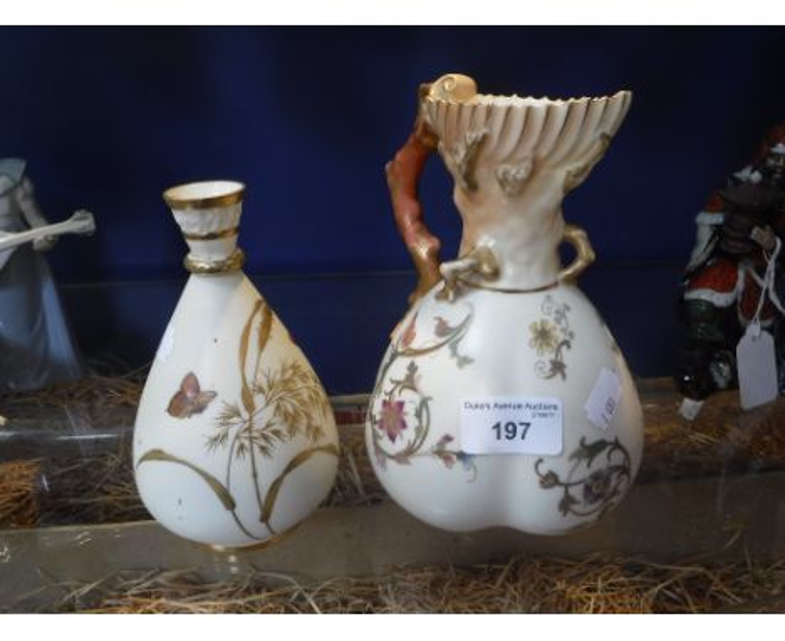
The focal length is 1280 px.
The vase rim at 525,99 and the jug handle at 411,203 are 2.5 in apart.
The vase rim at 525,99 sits 19.8 in from the camera.
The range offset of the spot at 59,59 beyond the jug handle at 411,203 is 4.9 in.
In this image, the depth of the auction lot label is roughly 19.0 in.
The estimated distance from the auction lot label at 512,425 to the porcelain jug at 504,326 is 1.5 in.
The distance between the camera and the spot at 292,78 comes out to 25.8 in.
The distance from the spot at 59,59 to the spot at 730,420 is 15.1 in.
